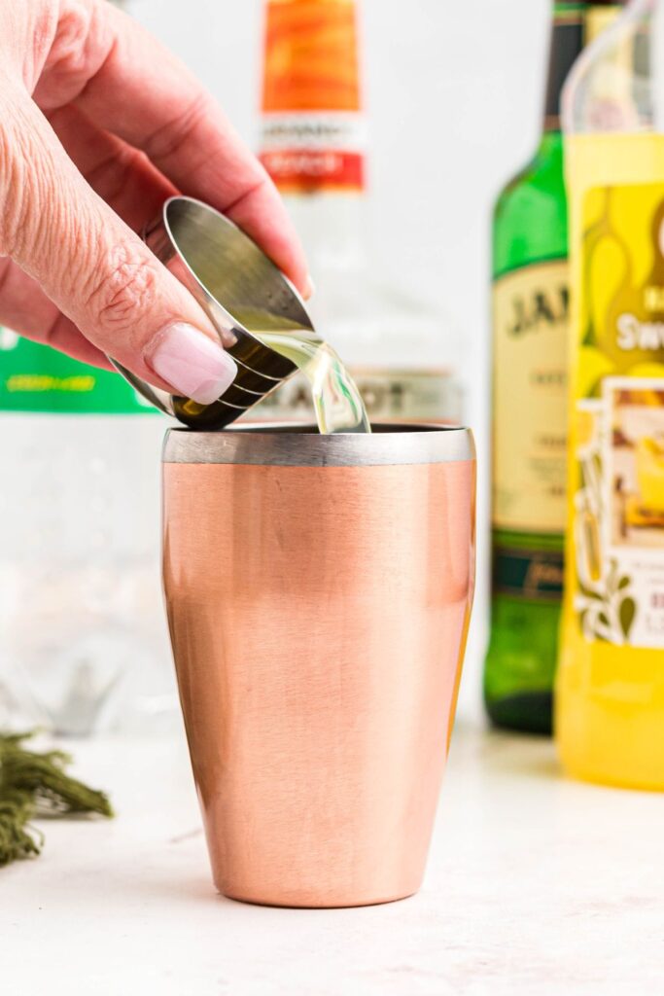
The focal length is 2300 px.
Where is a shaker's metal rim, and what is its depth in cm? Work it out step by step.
Position in the image: (321, 446)
Endpoints: (165, 446), (472, 446)
Size in the image = 472 - 165 = 307 px
Actual size: about 7.2 cm
Distance from the camera = focal length * actual size / size in the image = 2300 * 7.2 / 307 = 53.9 cm
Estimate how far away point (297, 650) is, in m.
0.543
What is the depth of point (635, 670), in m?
0.694
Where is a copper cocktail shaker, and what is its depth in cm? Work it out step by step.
Position in the image: (319, 649)
Endpoints: (315, 904), (323, 438)
Size in the image = sqrt((323 - 315)^2 + (904 - 438)^2) = 466 px
Actual size: about 11.2 cm
Distance from the camera = focal length * actual size / size in the image = 2300 * 11.2 / 466 = 55.3 cm
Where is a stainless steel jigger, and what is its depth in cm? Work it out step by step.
Position in the image: (228, 306)
Endpoints: (202, 203), (246, 409)
Size in the image = sqrt((246 - 202)^2 + (409 - 203)^2) = 211 px
Actual size: about 5.6 cm
Distance from the camera = focal length * actual size / size in the image = 2300 * 5.6 / 211 = 61.0 cm
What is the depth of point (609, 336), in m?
0.692
